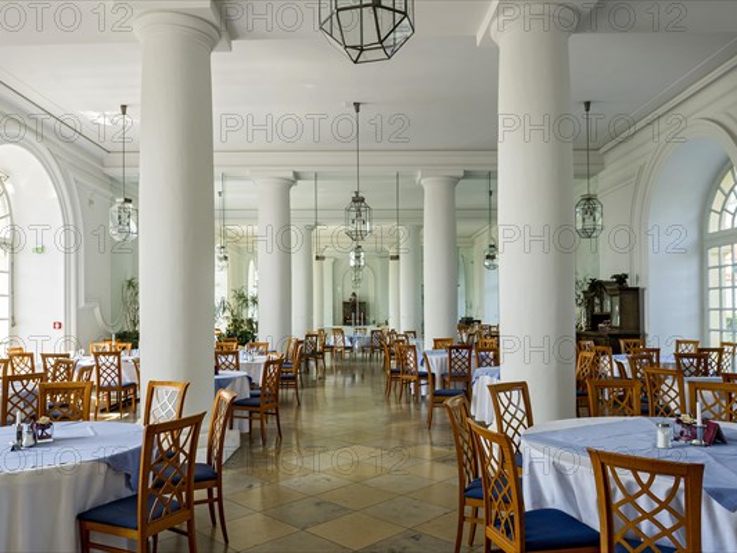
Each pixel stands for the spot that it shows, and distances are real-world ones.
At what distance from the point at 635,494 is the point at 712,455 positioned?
2.65 ft

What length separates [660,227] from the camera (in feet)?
33.6

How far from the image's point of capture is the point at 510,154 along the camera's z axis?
4.94 meters

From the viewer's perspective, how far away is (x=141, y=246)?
519cm

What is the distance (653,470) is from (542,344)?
265cm

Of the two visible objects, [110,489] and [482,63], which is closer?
[110,489]

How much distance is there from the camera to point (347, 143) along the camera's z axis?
10.7m

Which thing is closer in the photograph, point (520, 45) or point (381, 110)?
point (520, 45)

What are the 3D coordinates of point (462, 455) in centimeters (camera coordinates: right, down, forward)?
(50, 95, 338)

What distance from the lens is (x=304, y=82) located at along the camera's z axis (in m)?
7.77

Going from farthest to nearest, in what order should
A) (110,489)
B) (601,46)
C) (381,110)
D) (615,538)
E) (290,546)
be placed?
1. (381,110)
2. (601,46)
3. (290,546)
4. (110,489)
5. (615,538)

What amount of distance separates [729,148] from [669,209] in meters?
2.34

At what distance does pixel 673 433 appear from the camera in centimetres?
339

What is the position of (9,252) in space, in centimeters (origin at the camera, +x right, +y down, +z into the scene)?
(-562, -37, 980)

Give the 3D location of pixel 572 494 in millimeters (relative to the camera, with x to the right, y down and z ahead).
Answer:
(981, 1045, 3067)

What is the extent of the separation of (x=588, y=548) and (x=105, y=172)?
10.9 m

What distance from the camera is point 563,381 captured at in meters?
4.90

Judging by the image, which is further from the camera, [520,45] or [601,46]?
[601,46]

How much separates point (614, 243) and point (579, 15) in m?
7.13

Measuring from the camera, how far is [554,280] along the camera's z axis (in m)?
4.87

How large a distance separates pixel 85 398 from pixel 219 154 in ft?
23.9

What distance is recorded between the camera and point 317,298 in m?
24.1

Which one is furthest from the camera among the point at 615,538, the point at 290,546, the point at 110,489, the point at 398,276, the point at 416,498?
the point at 398,276
